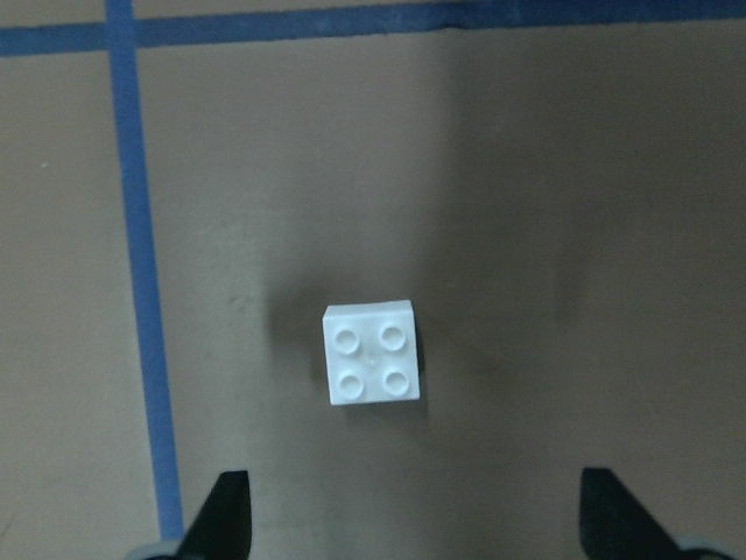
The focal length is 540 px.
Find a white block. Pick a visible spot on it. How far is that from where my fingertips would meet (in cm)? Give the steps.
Where the fingertips would meet: at (417, 476), depth ≈ 16.0 cm
White block: at (368, 337), depth ≈ 19.4 cm
Forward = object depth - fingertip depth = 19.4 - 16.0 = 3.4 cm
Right of the fingertips ≈ -1.5 cm
Down from the fingertips ≈ -3.8 cm
Total distance = √(forward² + right² + down²) = √(3.4² + (-1.5)² + (-3.8)²) = 5.3 cm
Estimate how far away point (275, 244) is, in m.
0.205
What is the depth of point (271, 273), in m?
0.207
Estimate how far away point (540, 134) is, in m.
0.198
